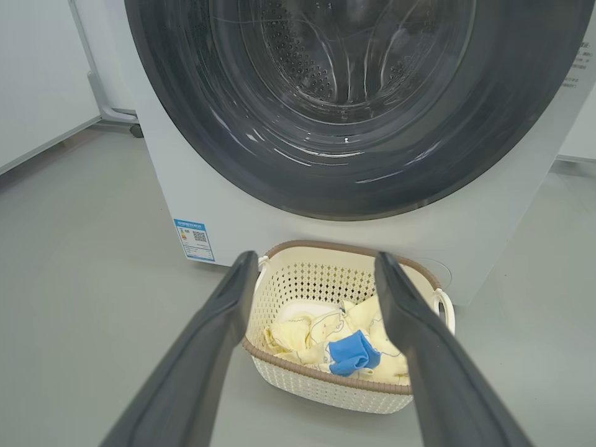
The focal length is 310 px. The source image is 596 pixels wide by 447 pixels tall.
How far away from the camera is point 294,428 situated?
44.5 cm

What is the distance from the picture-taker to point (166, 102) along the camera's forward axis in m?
0.405

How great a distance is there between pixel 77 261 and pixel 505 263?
3.200 ft

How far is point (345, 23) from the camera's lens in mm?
369

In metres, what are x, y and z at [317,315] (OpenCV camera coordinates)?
(0.037, 0.170, 0.568)

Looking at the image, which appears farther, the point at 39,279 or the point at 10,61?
the point at 10,61

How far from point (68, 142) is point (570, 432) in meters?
1.613

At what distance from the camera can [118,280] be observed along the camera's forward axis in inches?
26.13

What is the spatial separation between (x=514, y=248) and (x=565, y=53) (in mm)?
587

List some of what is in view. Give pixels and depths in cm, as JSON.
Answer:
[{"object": "washing machine", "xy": [216, 205], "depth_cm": 54.4}, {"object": "basket", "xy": [316, 388], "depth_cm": 39.1}]

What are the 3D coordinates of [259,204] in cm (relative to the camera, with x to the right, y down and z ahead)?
(-6.3, -3.2, 51.8)

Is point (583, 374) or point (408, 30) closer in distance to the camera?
point (408, 30)

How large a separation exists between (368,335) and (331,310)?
0.125 m

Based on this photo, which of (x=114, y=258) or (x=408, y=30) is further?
(x=114, y=258)

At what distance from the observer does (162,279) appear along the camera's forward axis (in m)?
0.663

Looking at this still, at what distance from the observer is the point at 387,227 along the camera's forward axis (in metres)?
0.487

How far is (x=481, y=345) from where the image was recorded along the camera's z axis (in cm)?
53.1

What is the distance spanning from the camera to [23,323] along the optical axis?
0.587 meters
